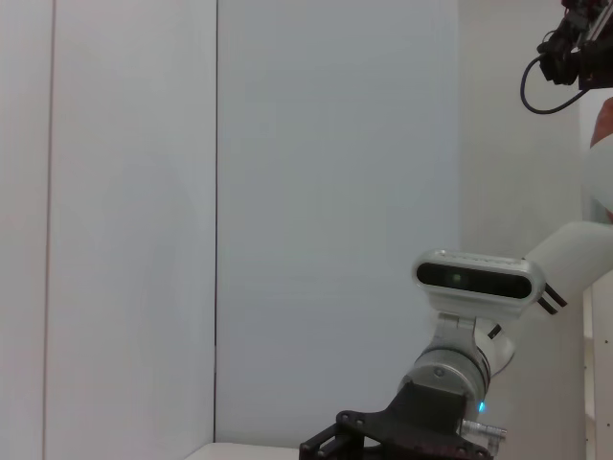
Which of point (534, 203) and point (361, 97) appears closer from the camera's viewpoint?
point (361, 97)

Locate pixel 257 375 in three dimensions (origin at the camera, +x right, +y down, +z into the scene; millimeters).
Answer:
(-68, 227, 931)

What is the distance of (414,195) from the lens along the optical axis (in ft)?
2.92

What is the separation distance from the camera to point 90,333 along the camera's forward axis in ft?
2.10

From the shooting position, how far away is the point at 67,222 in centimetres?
60.7

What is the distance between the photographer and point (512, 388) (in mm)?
1580

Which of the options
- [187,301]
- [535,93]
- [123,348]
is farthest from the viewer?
[535,93]

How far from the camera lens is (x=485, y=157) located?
163.7cm

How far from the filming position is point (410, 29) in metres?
0.92

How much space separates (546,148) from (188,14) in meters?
1.11

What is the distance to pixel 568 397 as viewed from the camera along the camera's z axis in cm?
154.7

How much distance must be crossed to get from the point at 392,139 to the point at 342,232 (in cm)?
16.4

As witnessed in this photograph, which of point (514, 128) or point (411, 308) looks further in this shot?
point (514, 128)

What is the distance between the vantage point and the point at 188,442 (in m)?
0.86

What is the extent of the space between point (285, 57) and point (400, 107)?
20.9 centimetres

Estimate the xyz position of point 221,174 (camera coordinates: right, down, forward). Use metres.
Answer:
(-0.130, -0.097, 0.972)

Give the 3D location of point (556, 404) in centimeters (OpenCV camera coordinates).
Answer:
(67.7, 45.4, 155.3)

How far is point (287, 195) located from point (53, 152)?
421 millimetres

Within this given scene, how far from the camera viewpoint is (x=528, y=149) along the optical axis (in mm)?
1613

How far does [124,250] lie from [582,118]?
4.457 ft

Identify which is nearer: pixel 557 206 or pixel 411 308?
pixel 411 308

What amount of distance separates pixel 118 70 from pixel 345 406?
0.57 m

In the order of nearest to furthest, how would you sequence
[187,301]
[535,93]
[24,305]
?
[24,305], [187,301], [535,93]
